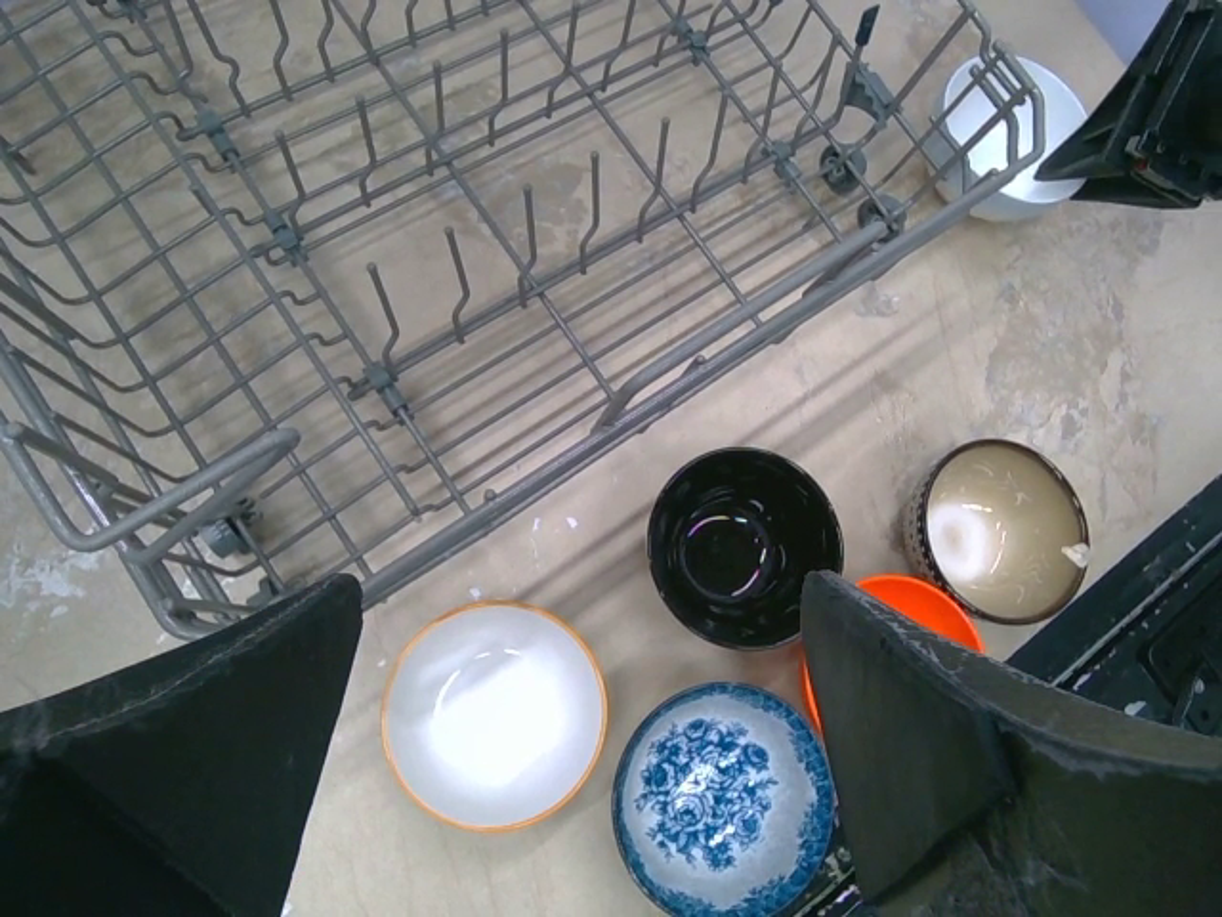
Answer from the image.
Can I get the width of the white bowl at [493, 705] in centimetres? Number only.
11.4
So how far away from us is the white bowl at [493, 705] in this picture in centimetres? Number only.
41.2
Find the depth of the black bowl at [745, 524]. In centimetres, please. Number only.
45.6
